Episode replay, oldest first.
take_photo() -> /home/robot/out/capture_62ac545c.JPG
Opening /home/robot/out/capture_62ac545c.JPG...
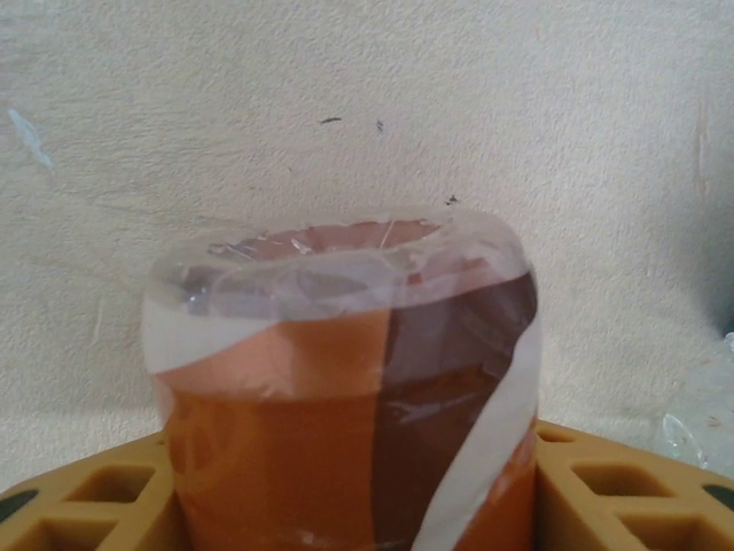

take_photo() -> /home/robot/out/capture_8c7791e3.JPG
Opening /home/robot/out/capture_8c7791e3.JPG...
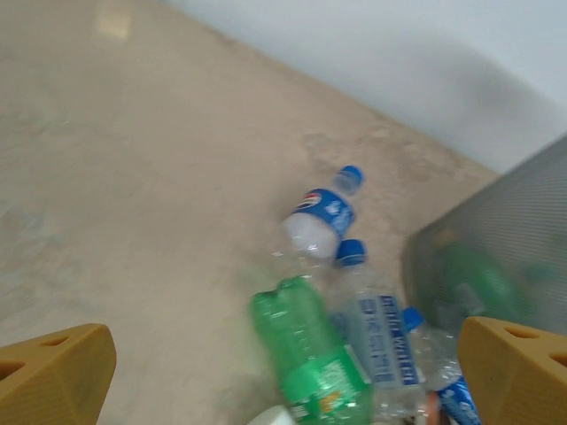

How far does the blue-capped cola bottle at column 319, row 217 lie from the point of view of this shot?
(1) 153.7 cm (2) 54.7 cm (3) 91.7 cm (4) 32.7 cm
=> (4) 32.7 cm
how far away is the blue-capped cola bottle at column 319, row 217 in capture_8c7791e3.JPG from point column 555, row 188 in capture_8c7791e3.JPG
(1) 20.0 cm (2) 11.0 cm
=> (1) 20.0 cm
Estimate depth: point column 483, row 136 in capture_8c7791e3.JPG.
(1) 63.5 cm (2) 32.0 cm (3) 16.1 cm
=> (1) 63.5 cm
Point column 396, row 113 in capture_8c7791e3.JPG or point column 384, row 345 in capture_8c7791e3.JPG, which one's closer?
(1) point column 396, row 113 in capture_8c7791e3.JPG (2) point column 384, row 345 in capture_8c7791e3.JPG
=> (2) point column 384, row 345 in capture_8c7791e3.JPG
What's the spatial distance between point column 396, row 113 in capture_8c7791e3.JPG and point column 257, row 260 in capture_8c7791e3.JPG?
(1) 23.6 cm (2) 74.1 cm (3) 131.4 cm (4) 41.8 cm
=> (4) 41.8 cm
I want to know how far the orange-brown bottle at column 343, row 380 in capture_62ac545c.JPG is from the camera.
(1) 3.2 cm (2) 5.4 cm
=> (2) 5.4 cm
